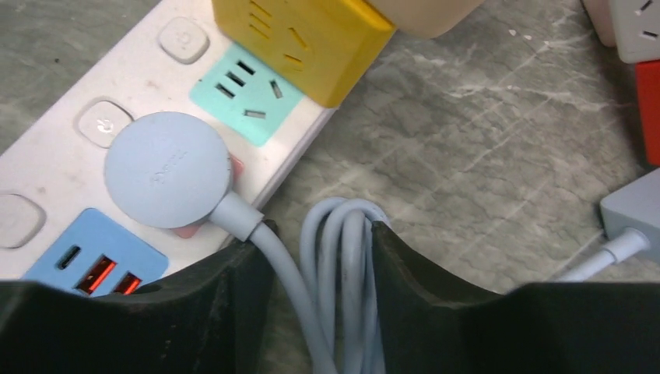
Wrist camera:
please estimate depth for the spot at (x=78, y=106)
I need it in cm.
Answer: Around 11.7 centimetres.
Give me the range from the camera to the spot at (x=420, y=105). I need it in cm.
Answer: The spot at (x=420, y=105) sits about 18.0 centimetres away.
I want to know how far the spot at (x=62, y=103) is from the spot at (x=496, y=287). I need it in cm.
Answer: Somewhere around 20.5 centimetres.
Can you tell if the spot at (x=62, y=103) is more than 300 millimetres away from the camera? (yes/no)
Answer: no
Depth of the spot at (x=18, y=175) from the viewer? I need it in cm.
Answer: The camera is 11.0 centimetres from the spot at (x=18, y=175).
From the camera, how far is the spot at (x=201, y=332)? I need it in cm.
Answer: I'd estimate 6.4 centimetres.
